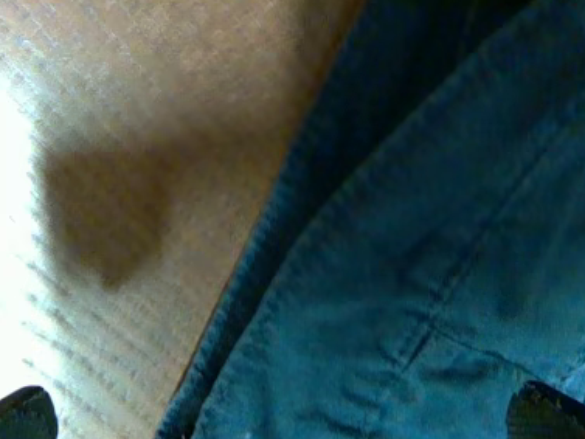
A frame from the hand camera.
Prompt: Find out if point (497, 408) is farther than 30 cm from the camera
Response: no

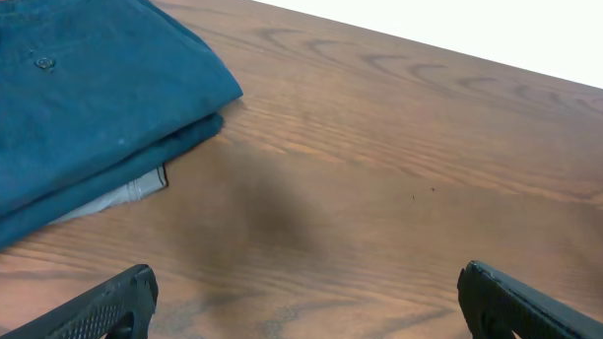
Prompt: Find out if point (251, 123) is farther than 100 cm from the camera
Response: no

